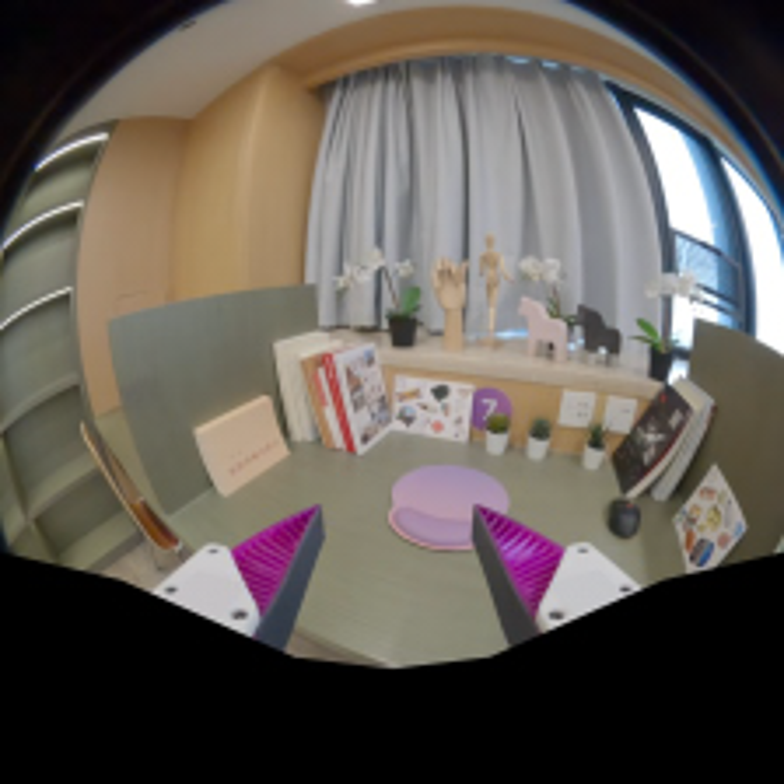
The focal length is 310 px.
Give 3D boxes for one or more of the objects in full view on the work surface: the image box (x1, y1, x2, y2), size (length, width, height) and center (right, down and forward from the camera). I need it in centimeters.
purple mouse pad: [388, 466, 508, 550], [22.8, 20.1, 1.6], [9.9, 20.5, 54.4] cm

